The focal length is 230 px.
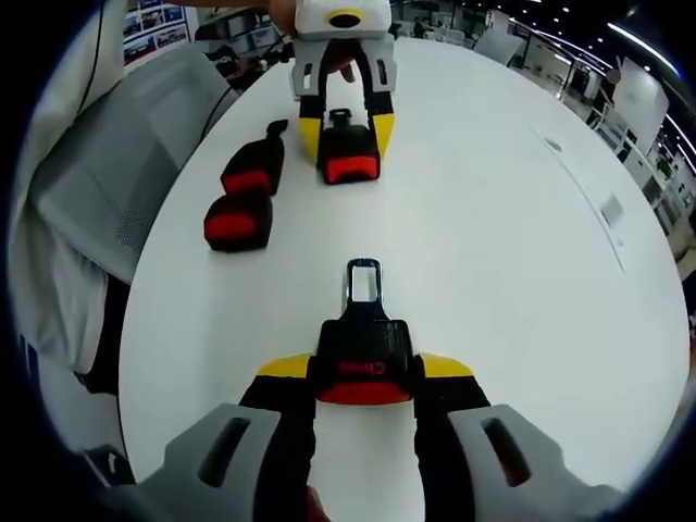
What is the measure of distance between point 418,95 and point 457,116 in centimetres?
9.9

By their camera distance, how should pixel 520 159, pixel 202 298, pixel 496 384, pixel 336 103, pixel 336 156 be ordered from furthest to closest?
pixel 336 103
pixel 520 159
pixel 336 156
pixel 202 298
pixel 496 384

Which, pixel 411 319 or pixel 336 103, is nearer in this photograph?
pixel 411 319

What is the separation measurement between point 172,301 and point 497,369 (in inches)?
10.13

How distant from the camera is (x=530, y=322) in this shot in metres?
0.14

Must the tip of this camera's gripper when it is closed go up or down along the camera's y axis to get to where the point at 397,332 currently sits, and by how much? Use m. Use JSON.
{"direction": "up", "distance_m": 0.022}

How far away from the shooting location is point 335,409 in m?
0.12

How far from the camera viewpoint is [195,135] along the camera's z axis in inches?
42.59

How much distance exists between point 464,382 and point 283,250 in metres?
0.15

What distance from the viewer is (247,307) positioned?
14.9 centimetres

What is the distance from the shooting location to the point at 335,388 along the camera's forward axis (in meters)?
0.10

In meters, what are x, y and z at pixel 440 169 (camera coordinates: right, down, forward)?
(0.096, -0.100, 0.229)

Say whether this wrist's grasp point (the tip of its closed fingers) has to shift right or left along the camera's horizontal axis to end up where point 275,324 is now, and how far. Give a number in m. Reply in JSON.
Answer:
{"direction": "left", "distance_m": 0.056}

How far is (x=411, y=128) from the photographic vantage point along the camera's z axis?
27.6cm

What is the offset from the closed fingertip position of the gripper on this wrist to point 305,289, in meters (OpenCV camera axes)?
(-0.038, -0.040, 0.031)

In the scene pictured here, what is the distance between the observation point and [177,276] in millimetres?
159

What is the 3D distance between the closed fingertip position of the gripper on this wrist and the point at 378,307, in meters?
0.04

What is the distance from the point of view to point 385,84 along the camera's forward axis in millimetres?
162

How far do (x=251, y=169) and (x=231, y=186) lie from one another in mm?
24

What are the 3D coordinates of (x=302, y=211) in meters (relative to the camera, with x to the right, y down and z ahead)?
(-0.045, -0.041, 0.193)

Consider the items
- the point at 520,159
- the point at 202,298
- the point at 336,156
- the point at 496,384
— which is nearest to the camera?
the point at 496,384

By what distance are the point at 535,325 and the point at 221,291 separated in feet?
0.82

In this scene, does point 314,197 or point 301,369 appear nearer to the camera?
point 301,369

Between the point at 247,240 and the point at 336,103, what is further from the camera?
the point at 336,103

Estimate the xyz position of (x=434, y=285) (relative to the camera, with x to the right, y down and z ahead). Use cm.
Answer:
(5.7, 1.9, 15.8)

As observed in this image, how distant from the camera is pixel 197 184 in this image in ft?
0.73

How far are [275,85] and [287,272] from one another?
0.51 meters
